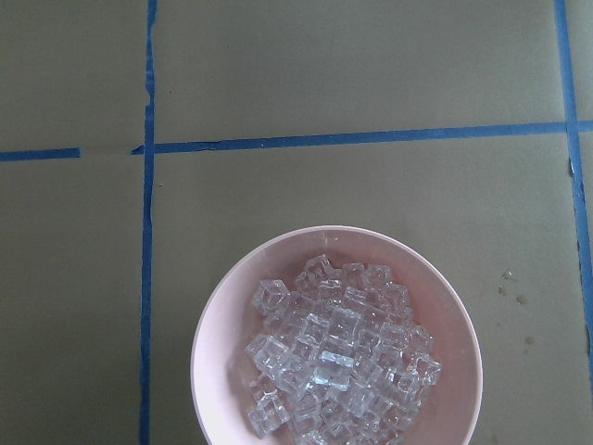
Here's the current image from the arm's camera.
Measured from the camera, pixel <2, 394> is 41.5 cm away.
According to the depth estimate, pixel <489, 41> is 41.3 cm from the camera.
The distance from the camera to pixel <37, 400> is 41.2 cm.
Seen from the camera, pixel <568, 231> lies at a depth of 38.9 cm.
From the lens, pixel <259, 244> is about 41.1 cm away.
